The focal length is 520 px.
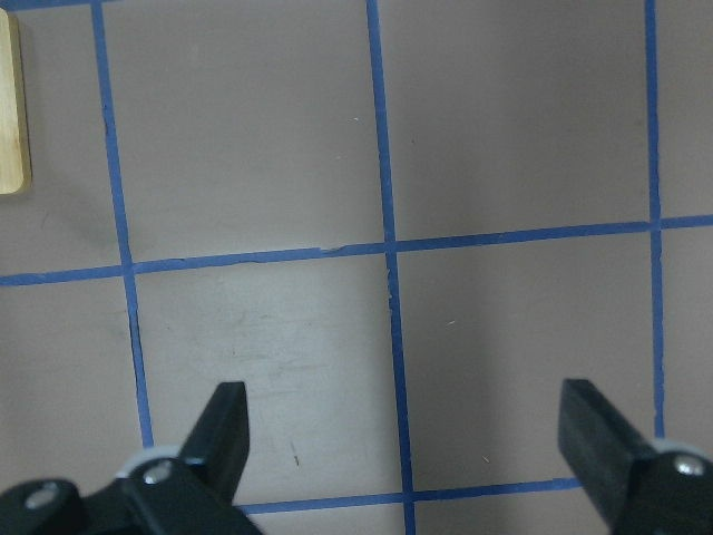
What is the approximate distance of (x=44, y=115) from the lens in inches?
18.01

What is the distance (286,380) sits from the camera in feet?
1.574

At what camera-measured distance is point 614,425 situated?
0.380 ft

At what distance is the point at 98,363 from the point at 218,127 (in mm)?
242

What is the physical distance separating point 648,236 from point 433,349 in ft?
0.714

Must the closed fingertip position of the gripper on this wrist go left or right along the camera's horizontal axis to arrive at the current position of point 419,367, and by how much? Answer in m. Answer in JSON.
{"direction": "right", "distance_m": 0.038}

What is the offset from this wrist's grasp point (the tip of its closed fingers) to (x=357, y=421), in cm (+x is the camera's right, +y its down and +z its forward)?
(-1.9, 10.6, 32.4)

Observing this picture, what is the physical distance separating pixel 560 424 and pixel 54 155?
0.479m

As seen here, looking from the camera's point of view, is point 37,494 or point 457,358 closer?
point 37,494

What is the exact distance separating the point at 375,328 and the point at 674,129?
318mm

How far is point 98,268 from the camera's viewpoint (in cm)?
47.0

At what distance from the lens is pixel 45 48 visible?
1.484ft

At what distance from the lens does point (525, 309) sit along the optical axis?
47.4 cm

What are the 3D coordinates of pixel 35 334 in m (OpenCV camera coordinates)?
(-0.302, 0.063, 0.475)

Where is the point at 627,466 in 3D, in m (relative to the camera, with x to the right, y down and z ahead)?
(0.054, 0.041, 0.107)

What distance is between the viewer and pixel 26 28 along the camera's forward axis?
0.451 m

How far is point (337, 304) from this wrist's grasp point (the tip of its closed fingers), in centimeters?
31.6

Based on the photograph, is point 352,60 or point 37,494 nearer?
point 37,494

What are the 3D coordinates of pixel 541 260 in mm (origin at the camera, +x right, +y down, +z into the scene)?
(159, -5, 469)

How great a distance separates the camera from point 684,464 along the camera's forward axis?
3.84 inches

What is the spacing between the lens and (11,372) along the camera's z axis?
479 millimetres

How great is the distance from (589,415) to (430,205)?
1.157 ft

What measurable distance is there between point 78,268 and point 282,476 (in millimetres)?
267

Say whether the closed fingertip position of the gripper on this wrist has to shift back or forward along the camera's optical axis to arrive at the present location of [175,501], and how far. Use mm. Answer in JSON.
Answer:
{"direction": "back", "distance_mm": 69}

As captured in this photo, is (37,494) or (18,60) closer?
(37,494)
